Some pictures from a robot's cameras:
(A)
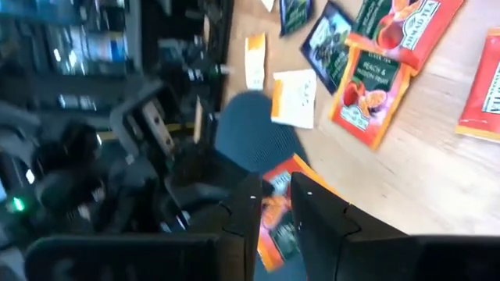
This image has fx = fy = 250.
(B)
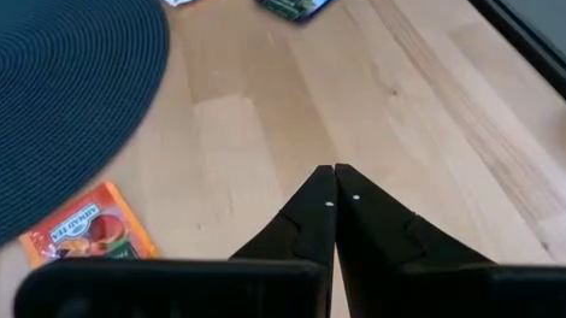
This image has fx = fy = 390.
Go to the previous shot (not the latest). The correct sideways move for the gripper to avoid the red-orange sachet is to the left.
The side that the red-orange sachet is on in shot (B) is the left.
